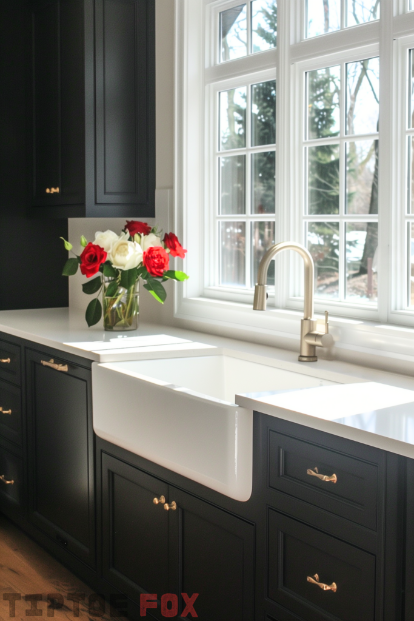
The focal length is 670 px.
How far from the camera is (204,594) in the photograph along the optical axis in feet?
6.33

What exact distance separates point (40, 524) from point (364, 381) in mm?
1682

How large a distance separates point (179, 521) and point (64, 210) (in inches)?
70.8

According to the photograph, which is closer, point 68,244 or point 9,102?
point 68,244

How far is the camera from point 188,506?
196cm

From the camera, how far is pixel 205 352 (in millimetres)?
2502

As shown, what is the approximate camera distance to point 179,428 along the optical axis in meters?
1.89

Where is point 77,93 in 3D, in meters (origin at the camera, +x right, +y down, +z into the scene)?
(-0.60, -1.00, 3.09)

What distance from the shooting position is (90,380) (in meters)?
2.42

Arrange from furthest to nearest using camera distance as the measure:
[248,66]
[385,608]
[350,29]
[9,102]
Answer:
[9,102], [248,66], [350,29], [385,608]

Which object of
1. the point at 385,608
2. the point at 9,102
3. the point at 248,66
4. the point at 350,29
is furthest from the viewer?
the point at 9,102

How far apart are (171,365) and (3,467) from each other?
52.4 inches

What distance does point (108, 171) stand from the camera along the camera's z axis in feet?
10.2

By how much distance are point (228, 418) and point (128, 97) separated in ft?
6.45

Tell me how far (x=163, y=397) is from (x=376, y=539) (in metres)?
0.77

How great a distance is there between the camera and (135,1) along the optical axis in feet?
10.2

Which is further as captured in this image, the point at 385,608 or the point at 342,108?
the point at 342,108

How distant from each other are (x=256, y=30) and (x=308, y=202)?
816 mm

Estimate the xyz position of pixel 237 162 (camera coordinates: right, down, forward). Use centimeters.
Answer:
(14, -66, 301)

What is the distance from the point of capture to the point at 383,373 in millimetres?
2092

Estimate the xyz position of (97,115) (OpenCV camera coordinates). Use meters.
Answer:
(-0.50, -0.89, 3.06)

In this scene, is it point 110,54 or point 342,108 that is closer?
point 342,108

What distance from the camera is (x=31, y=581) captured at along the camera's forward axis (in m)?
2.70
